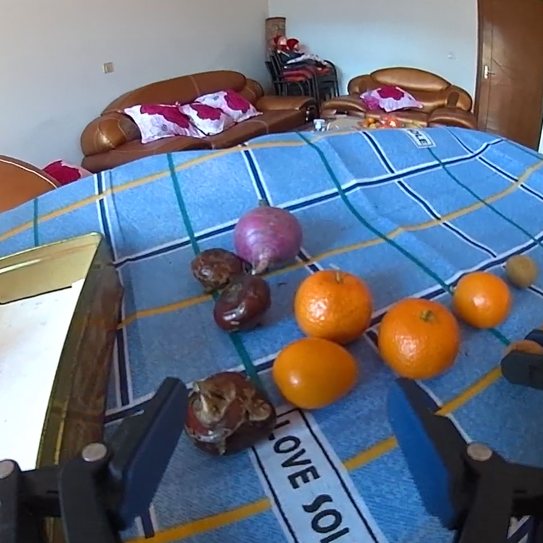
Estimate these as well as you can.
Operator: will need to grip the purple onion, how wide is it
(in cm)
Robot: 5.0 cm
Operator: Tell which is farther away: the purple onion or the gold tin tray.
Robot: The purple onion
